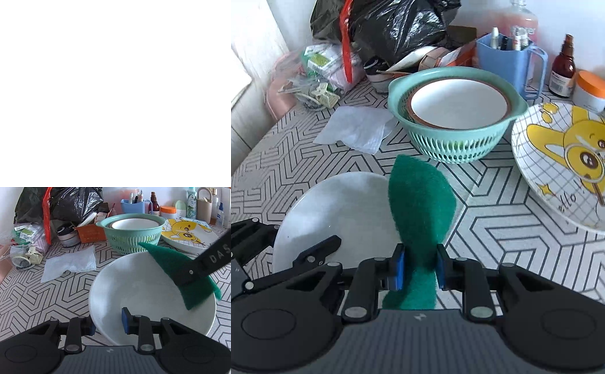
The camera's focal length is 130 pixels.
measured depth of point (107,311) ... 13.8 cm
depth margin the patterned bench at (28,299) over point (76,330) ... 15.8 cm
the teal colander at (131,233) ↔ the patterned bench at (28,299) distance ... 26.1 cm
additional distance point (42,291) beyond the teal colander at (131,233) ... 3.3 cm
front-most of point (83,214), point (61,355) ... Point (61,355)
camera proximity point (84,343) vs point (73,340) ... Point (73,340)
real distance point (107,311) to point (76,330) ... 6.2 cm
